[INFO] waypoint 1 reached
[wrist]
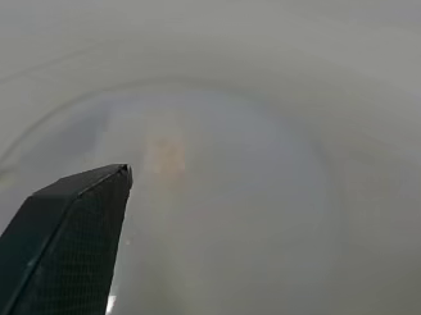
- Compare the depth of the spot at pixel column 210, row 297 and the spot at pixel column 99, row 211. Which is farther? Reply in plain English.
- Between the spot at pixel column 210, row 297 and the spot at pixel column 99, row 211, the object deeper in the scene is the spot at pixel column 210, row 297.
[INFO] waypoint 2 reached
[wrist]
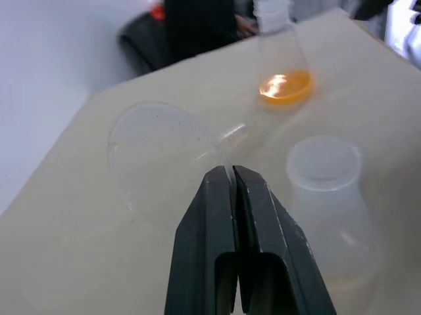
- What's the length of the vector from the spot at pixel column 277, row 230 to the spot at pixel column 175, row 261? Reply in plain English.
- The real-world distance between the spot at pixel column 277, row 230 and the spot at pixel column 175, row 261 is approximately 1.0 inches.
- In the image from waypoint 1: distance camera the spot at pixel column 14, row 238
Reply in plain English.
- The depth at the spot at pixel column 14, row 238 is 2.8 inches.
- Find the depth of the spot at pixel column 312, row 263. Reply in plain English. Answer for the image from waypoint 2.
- Measured from the camera, the spot at pixel column 312, row 263 is 2.3 inches away.
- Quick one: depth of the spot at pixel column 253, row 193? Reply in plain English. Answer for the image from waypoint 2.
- The z-distance from the camera to the spot at pixel column 253, row 193 is 2.8 inches.
